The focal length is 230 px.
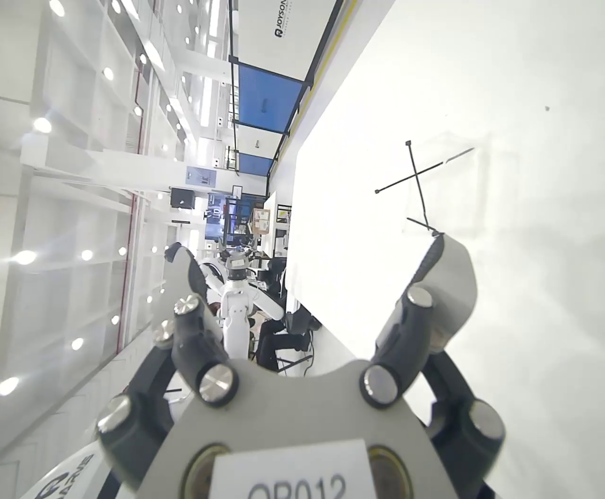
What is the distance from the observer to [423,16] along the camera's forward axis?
27.9cm

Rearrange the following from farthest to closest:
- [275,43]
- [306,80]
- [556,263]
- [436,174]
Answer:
[306,80] > [275,43] > [436,174] > [556,263]

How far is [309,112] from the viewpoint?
9.024 ft

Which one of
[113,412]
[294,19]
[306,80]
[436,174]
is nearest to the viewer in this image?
[113,412]

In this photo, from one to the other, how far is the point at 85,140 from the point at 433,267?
17.584 ft

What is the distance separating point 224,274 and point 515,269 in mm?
1807

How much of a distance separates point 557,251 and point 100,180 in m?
5.21

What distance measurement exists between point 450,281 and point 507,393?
158 millimetres

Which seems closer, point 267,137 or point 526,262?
point 526,262

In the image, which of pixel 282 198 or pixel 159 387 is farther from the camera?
pixel 282 198

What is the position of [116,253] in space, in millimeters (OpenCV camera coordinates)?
(-4249, 358, 4717)

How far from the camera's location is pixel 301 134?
305.3 centimetres

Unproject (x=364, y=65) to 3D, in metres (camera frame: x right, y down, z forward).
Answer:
(0.116, -0.336, 0.420)

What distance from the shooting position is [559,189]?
0.15 meters

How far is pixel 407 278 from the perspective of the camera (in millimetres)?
266

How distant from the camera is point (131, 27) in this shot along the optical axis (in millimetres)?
4032

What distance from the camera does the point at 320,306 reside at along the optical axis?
51.2 centimetres

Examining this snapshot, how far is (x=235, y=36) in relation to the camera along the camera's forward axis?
2410 millimetres

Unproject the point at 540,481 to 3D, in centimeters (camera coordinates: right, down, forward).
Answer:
(15.3, 16.0, 13.4)

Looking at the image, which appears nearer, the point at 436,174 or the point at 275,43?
the point at 436,174

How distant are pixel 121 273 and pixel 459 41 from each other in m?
6.53

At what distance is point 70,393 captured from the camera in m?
3.51

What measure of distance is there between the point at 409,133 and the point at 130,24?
641.4 centimetres
